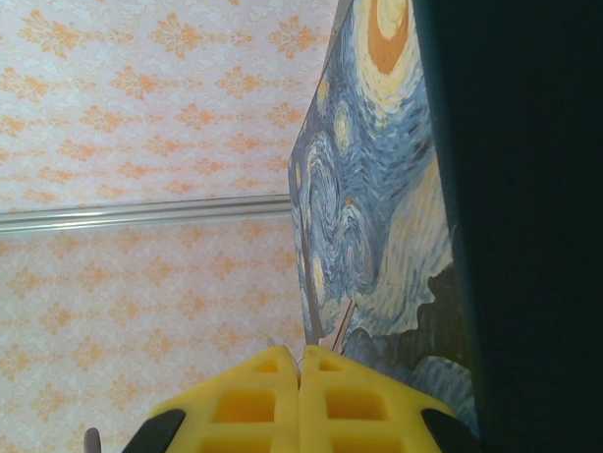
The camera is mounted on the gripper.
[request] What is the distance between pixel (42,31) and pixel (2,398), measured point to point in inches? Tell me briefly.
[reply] Close to 24.3 in.
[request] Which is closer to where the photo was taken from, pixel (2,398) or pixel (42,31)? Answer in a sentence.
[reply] Pixel (42,31) is closer.
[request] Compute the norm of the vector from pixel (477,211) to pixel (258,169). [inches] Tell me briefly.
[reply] approx 25.2 in
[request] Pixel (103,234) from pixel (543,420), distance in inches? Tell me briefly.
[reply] About 32.7 in.
